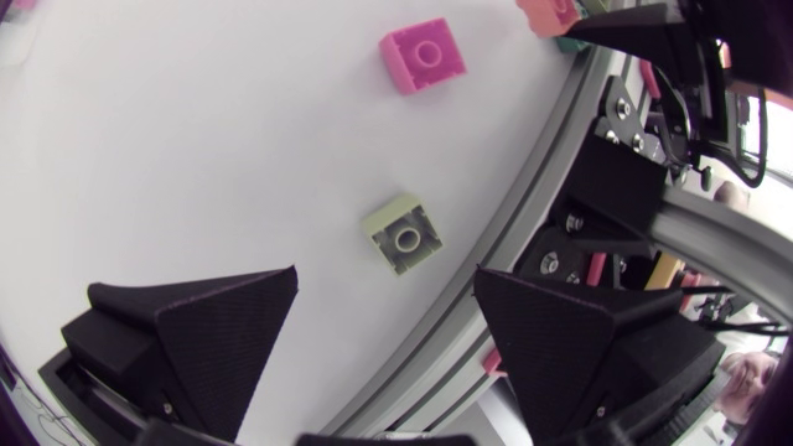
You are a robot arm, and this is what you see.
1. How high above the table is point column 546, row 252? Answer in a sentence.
It's 45 mm up.
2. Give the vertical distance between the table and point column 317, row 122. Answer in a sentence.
Its height is 0 mm.
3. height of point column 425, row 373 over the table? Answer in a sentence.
Its height is 38 mm.
